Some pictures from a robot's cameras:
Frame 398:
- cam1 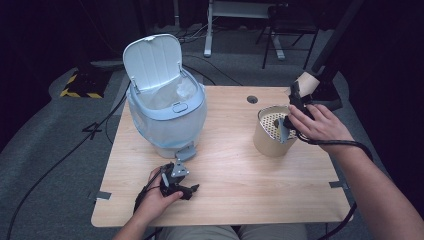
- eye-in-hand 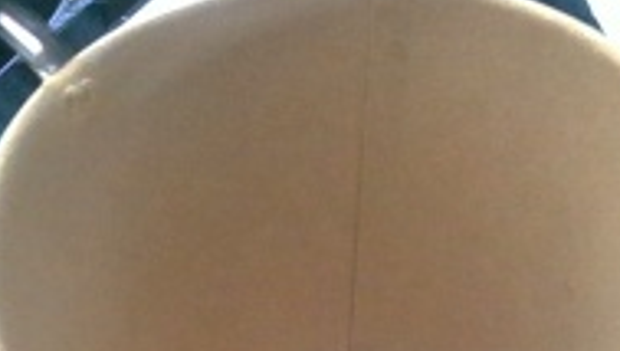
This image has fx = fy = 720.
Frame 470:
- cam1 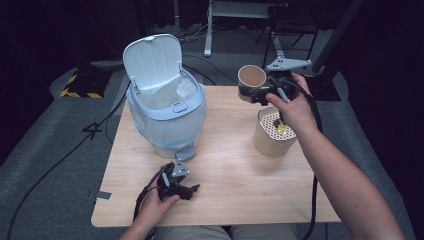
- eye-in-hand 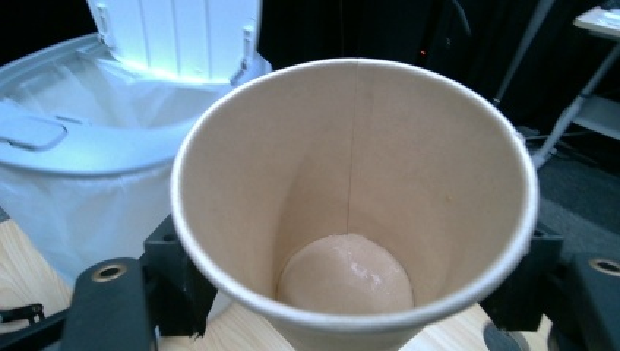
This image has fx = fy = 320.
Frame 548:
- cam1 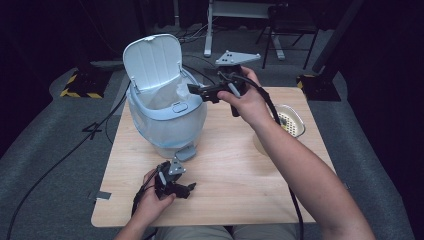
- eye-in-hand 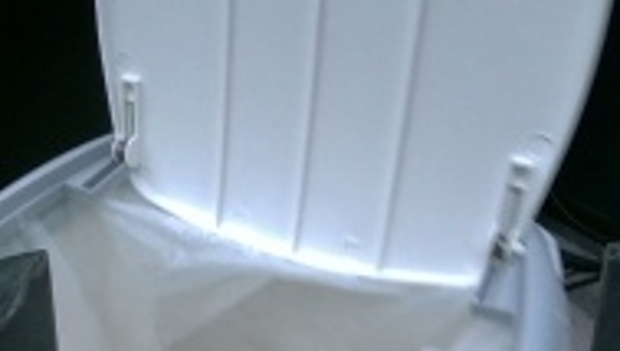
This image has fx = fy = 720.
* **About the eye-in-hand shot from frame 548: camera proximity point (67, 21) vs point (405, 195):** Point (405, 195)
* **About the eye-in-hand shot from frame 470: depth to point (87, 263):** 22.6cm
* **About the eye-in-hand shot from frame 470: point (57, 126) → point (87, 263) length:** 10.2cm
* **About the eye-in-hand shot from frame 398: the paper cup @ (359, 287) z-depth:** 14.5cm
